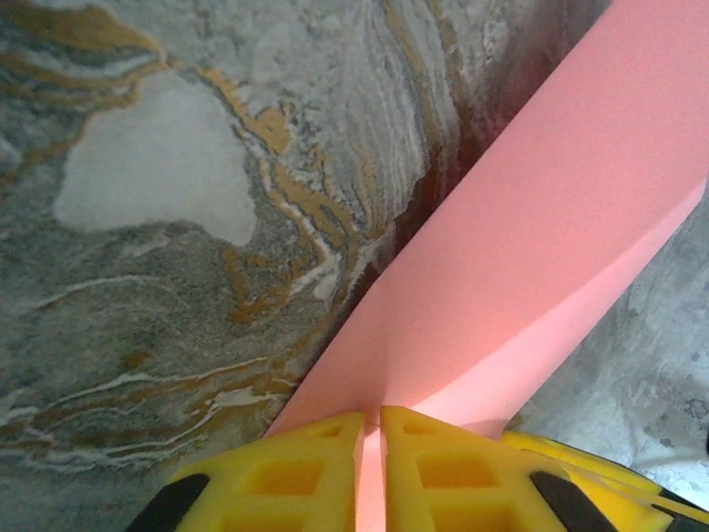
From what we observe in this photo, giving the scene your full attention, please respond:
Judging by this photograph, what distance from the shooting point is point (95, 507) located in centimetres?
6.0

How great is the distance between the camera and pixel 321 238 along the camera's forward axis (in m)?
0.06

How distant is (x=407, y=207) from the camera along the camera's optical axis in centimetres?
7.3

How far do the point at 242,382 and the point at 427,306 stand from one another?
37 millimetres

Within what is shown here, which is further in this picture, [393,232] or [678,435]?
[678,435]

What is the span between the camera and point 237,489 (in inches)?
2.35

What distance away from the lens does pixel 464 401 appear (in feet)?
0.37

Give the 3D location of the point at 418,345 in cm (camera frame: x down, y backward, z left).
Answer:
(1.6, -8.7, -1.2)

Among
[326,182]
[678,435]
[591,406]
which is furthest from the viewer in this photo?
[678,435]

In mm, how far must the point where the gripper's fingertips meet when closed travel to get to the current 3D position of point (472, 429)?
52

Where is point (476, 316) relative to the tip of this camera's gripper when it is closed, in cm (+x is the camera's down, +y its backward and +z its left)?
(-2.4, -0.1, -2.4)

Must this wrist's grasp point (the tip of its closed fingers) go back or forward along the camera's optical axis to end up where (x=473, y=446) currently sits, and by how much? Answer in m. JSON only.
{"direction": "back", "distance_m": 0.023}

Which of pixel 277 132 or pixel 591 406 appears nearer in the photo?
pixel 277 132

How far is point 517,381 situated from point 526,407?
0.04m

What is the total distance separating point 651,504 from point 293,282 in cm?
11.9

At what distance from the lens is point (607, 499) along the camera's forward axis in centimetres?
11.4

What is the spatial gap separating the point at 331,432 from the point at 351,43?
62 mm

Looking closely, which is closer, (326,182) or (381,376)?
(326,182)

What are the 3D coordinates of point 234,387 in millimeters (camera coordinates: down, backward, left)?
(18, -66, 19)

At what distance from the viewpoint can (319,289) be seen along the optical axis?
2.69 inches

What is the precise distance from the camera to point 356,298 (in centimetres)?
7.5

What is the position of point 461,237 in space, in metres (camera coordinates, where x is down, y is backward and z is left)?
(-0.005, -0.080, -0.019)

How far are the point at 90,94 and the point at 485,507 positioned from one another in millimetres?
65

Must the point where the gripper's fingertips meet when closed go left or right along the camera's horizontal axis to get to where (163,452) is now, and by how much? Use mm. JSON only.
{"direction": "left", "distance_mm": 30}

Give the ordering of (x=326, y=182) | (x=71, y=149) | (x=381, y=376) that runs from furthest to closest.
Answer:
(x=381, y=376) > (x=326, y=182) > (x=71, y=149)

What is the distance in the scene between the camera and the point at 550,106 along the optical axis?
0.08 meters
